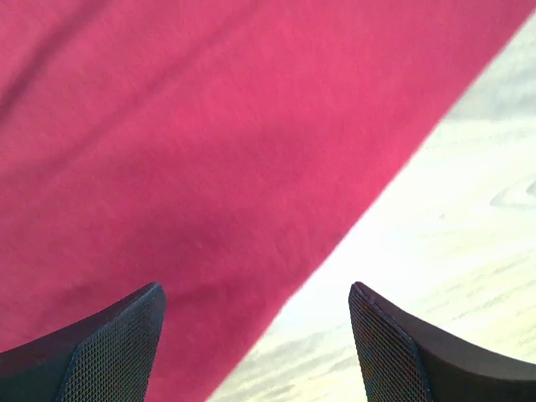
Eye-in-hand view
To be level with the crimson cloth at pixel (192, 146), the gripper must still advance 74 millimetres.
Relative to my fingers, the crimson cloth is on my left.
